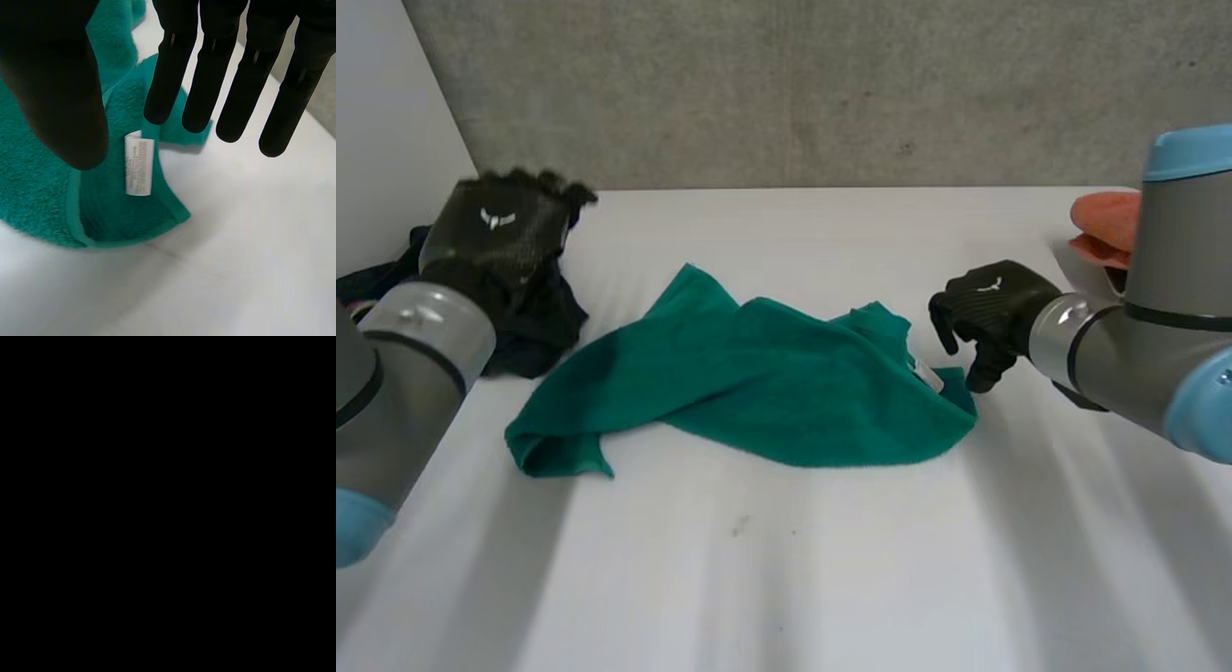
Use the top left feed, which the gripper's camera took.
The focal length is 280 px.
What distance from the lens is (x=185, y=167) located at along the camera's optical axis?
0.285 m

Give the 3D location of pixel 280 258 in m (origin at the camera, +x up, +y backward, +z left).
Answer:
(-0.090, -0.268, -0.111)

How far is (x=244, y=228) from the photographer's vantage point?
0.887 feet

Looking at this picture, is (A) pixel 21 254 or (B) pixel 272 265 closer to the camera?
(A) pixel 21 254

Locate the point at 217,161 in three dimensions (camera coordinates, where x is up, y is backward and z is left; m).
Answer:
(0.008, -0.313, -0.057)

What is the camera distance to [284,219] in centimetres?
30.6

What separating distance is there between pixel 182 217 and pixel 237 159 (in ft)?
0.420

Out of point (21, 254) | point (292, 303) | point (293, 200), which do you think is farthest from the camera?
point (293, 200)

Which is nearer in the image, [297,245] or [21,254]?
[21,254]

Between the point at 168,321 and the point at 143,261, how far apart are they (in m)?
0.043

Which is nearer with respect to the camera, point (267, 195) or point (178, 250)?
point (178, 250)

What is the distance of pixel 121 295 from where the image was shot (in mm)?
183

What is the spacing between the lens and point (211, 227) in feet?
0.829

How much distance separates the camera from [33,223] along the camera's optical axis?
17.2cm

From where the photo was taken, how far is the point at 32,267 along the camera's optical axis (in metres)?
0.171

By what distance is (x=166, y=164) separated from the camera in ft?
0.906

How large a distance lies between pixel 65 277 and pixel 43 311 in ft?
0.071

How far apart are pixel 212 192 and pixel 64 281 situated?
0.160m

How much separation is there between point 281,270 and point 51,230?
209mm

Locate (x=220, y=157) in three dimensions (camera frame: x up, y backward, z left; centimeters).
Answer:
(1.3, -31.9, -6.1)

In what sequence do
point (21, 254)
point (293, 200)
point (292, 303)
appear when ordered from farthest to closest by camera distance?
point (293, 200), point (292, 303), point (21, 254)

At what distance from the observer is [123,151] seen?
225mm

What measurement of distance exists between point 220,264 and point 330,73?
489 millimetres
